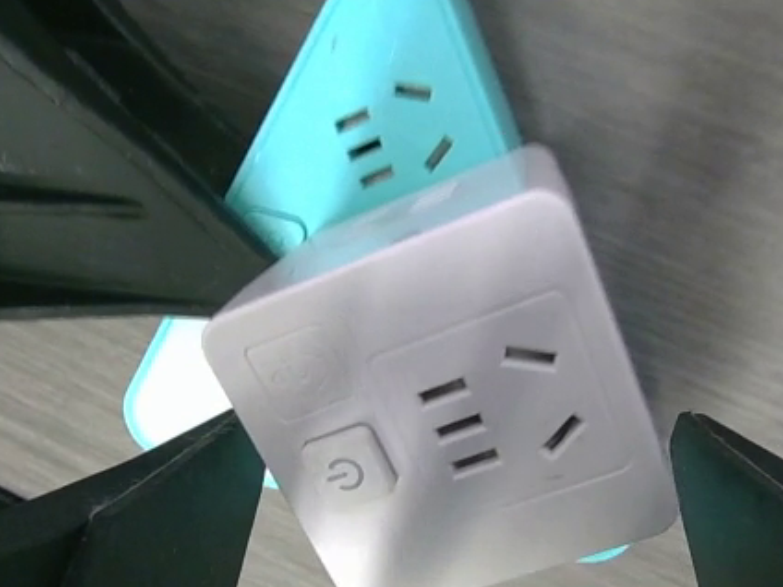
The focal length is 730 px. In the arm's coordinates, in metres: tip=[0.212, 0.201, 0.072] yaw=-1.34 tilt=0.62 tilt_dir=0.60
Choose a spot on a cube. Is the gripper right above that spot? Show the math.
Cube: pixel (438, 434)
Where the gripper would land: (465, 427)
Gap right in the image ≈ 0.003 m
Gap up in the image ≈ 0.011 m
Image right, in the arm's axes = (cos(yaw), sin(yaw)) = (cos(-1.34), sin(-1.34)) = (0.229, -0.973)
Image up, in the arm's axes = (-sin(yaw), cos(yaw)) = (0.973, 0.229)
Move = gap right · image right + gap up · image up = 0.003 · (0.229, -0.973) + 0.011 · (0.973, 0.229) = (0.011, 0.000) m
New position = tip + move = (0.212, 0.201) + (0.011, 0.000) = (0.223, 0.201) m
Distance to move = √(0.011² + 0.000²) = 0.011 m
Lined up (within 0.02 m)? 0.011 < 0.02, so yes
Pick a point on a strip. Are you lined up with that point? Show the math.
Strip: pixel (357, 102)
Where the gripper would land: (465, 427)
Gap right in the image ≈ -0.027 m
Gap up in the image ≈ 0.064 m
Image right, in the arm's axes = (cos(yaw), sin(yaw)) = (cos(-1.34), sin(-1.34)) = (0.229, -0.973)
Image up, in the arm's axes = (-sin(yaw), cos(yaw)) = (0.973, 0.229)
Move = gap right · image right + gap up · image up = -0.027 · (0.229, -0.973) + 0.064 · (0.973, 0.229) = (0.056, 0.041) m
New position = tip + move = (0.212, 0.201) + (0.056, 0.041) = (0.268, 0.242) m
Distance to move = √(0.056² + 0.041²) = 0.069 m
Lined up (within 0.02 m)? 0.069 ≥ 0.02, so no
